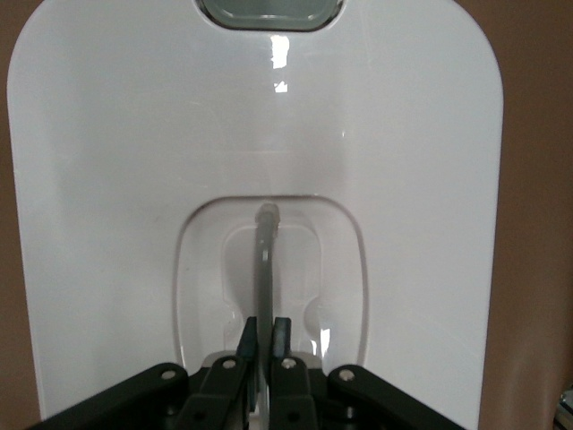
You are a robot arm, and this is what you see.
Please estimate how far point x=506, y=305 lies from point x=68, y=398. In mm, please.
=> About 540 mm apart.
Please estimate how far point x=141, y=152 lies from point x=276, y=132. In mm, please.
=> About 59 mm apart.
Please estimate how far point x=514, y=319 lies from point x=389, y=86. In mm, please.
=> About 499 mm apart.
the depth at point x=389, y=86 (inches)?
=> 6.0 in or so.
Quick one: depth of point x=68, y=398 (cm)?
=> The depth is 16.7 cm.
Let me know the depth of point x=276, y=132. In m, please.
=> I'd say 0.150 m.
